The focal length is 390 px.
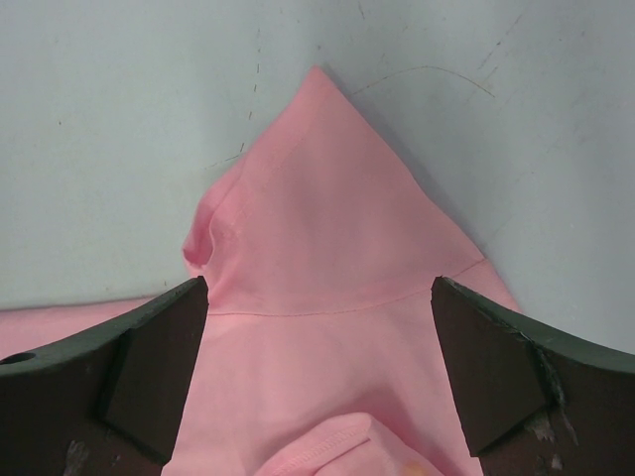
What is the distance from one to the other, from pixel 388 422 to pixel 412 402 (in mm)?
20

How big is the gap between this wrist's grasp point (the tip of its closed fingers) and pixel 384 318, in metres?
0.085

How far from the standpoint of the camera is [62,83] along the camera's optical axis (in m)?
0.294

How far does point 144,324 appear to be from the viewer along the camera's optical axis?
0.097m

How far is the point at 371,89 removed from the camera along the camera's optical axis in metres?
0.209

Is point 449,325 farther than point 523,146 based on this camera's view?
No

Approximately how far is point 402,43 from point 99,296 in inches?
11.45

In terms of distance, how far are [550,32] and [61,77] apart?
1.067 feet

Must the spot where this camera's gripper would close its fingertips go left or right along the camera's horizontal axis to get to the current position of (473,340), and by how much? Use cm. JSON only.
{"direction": "right", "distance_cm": 4.4}

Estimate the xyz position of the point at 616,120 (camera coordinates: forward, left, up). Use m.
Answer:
(0.173, -0.134, 0.052)

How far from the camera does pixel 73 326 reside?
0.336 metres

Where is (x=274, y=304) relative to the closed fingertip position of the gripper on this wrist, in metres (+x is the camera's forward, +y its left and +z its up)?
(0.100, 0.028, -0.027)

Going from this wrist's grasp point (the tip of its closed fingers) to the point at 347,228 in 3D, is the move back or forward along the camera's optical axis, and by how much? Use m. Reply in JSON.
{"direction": "forward", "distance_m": 0.075}

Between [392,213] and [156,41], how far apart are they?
0.638 ft

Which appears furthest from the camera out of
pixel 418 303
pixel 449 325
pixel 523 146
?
pixel 418 303

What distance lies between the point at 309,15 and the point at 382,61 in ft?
0.166

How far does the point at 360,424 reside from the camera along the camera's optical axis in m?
0.225

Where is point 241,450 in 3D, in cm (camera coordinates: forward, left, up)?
(27.6, 5.5, -15.4)

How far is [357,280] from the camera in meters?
0.226

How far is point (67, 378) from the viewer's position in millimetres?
68

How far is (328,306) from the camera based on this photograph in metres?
0.235

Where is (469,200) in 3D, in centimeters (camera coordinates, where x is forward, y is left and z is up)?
(19.8, -7.7, 1.8)

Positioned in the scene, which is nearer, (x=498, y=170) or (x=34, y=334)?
(x=498, y=170)

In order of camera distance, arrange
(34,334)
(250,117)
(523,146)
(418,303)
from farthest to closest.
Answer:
(34,334) → (250,117) → (418,303) → (523,146)

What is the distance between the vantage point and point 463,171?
197mm

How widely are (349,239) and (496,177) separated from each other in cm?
8.4

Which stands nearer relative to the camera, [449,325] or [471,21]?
[449,325]
